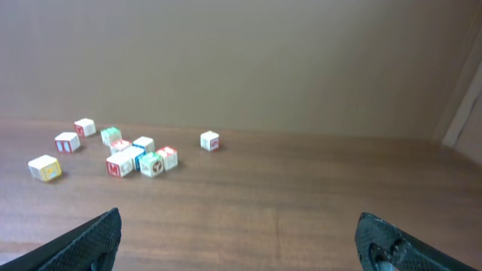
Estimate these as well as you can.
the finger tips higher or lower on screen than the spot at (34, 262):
higher
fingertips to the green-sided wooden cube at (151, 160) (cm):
36.9
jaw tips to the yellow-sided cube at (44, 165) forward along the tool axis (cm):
26.8
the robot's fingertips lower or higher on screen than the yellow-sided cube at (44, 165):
lower
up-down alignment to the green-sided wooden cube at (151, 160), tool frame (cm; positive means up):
-14.9
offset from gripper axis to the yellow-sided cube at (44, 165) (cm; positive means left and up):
[+32.4, -14.2]
